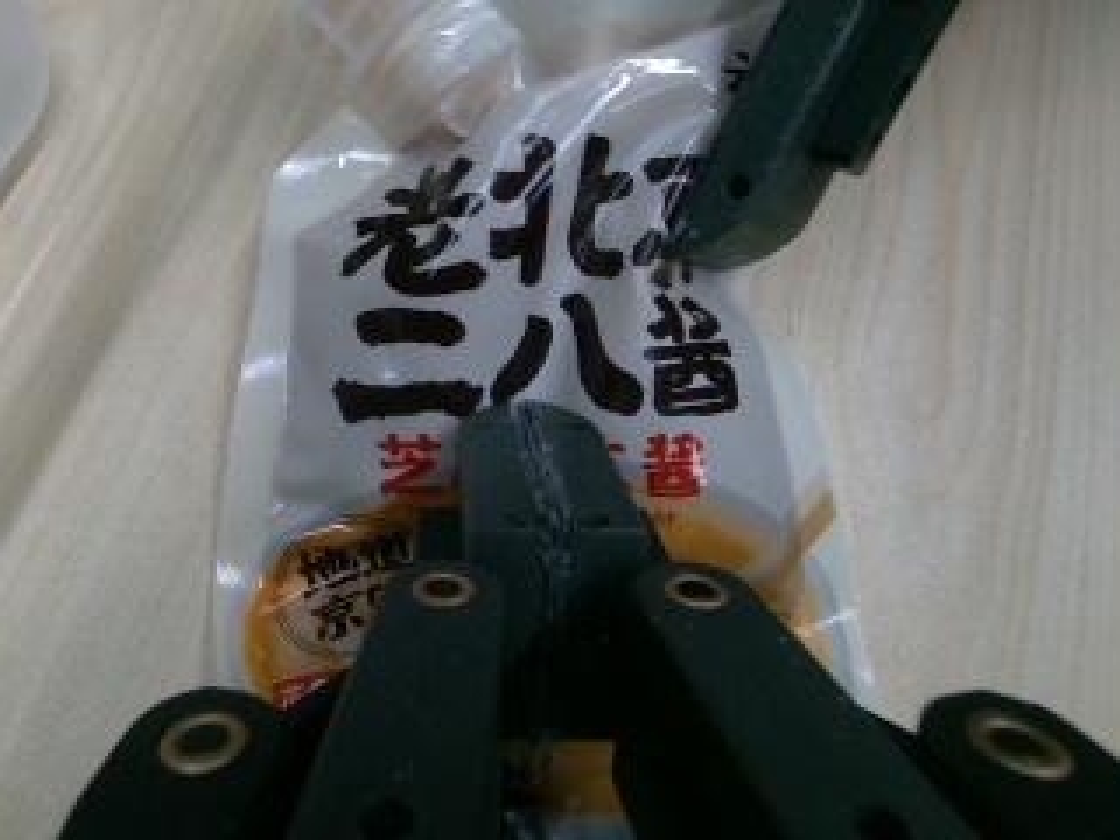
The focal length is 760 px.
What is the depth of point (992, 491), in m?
0.122
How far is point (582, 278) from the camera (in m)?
0.093
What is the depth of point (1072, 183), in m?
0.148
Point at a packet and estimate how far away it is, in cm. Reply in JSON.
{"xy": [474, 288], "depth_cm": 9.5}
